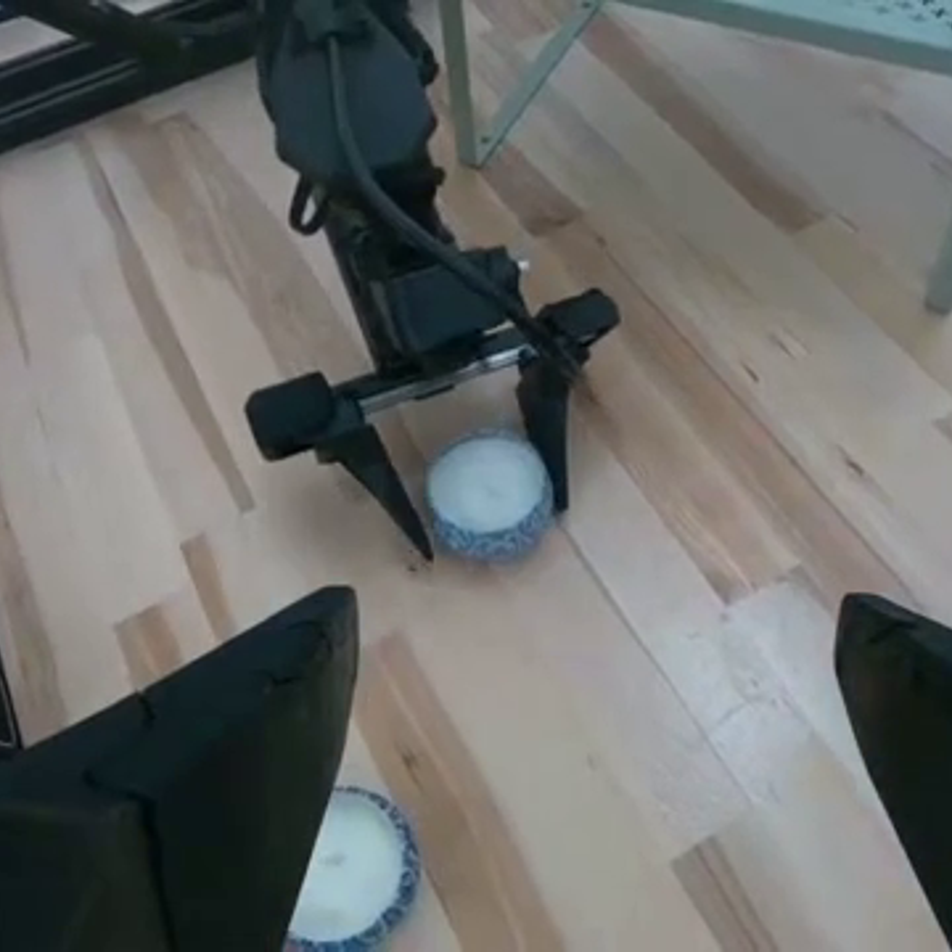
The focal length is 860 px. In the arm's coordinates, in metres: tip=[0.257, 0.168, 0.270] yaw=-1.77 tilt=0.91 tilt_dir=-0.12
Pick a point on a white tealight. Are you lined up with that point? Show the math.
White tealight: at (485, 487)
Going straight down, the gripper lands at: (611, 884)
Gap right in the picture ≈ -0.053 m
Gap up in the picture ≈ 0.171 m
Picture right, in the arm's axes = (cos(yaw), sin(yaw)) = (cos(-1.77), sin(-1.77)) = (-0.198, -0.980)
Picture up, in the arm's axes = (-sin(yaw), cos(yaw)) = (0.980, -0.198)
Move = gap right × picture right + gap up × picture up = -0.053 × (-0.198, -0.980) + 0.171 × (0.980, -0.198) = (0.178, 0.018) m
Target = tip + move = (0.257, 0.168) + (0.178, 0.018) = (0.435, 0.186) m
Length of the move = √(0.178² + 0.018²) = 0.179 m
Lined up (within 0.02 m)? 0.179 ≥ 0.02, so no
